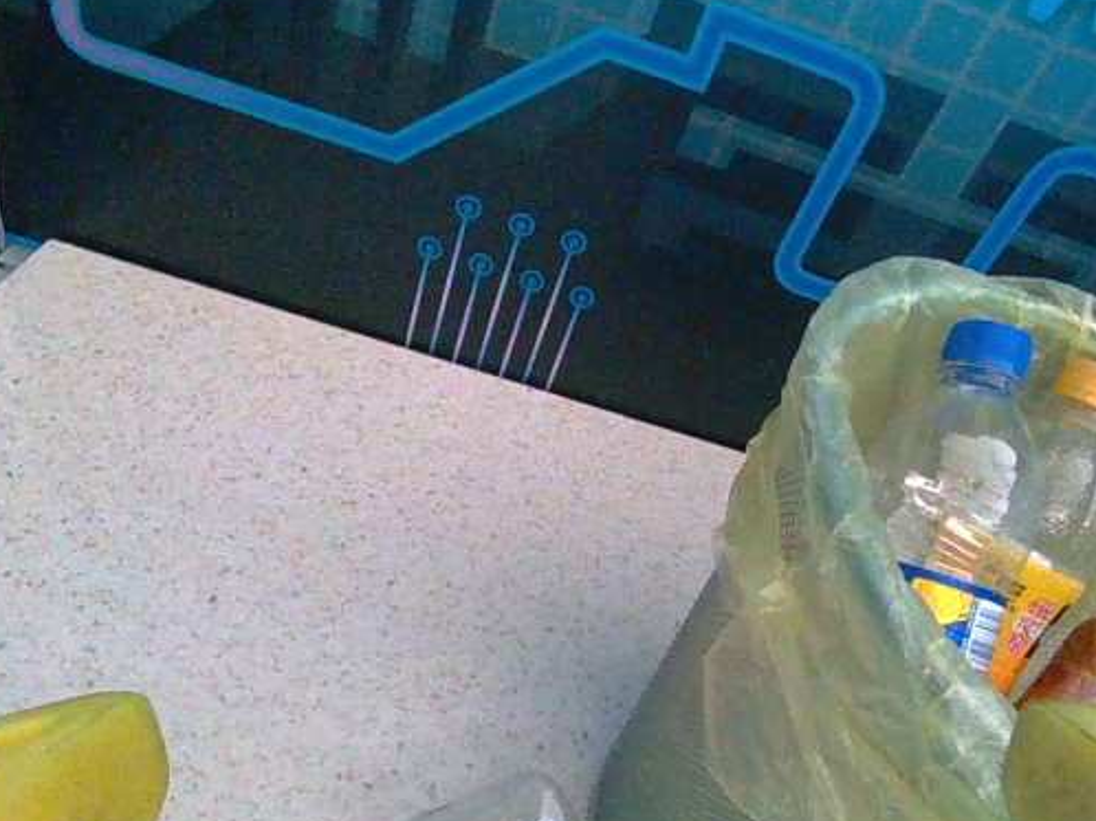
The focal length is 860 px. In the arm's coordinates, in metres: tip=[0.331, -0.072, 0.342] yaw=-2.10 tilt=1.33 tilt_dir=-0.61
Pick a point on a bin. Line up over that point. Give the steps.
Bin: pixel (835, 564)
Going straight down, the gripper lands: below the image
Offset right in the image ~ 0.080 m
Offset up in the image ~ 0.085 m
Image right, in the arm's axes = (cos(yaw), sin(yaw)) = (cos(-2.10), sin(-2.10)) = (-0.505, -0.863)
Image up, in the arm's axes = (-sin(yaw), cos(yaw)) = (0.863, -0.505)
Move = offset right * image right + offset up * image up = 0.080 * (-0.505, -0.863) + 0.085 * (0.863, -0.505) = (0.033, -0.112) m
Goal = tip + move = (0.331, -0.072) + (0.033, -0.112) = (0.364, -0.184) m
Length of the move = sqrt(0.033**2 + (-0.112)**2) = 0.117 m
Lined up before moving (within 0.02 m)? 0.117 >= 0.02, so no
